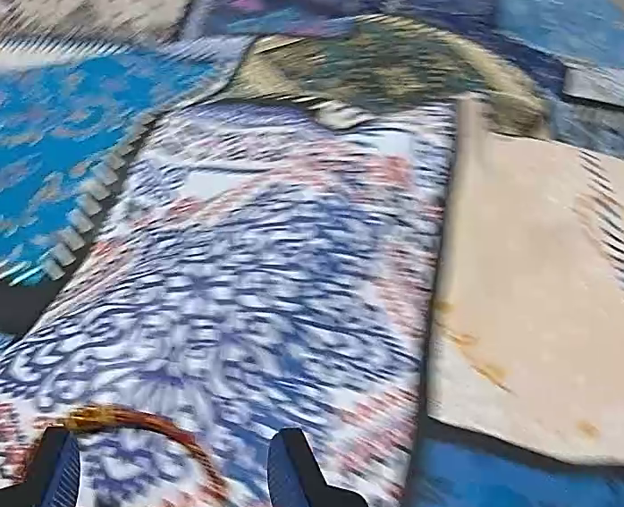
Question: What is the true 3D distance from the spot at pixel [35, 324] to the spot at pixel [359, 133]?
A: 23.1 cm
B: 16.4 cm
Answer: B

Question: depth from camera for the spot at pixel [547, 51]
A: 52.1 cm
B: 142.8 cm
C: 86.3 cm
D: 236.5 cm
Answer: A

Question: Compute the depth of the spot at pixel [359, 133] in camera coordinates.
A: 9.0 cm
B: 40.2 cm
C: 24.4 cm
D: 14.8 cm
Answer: C

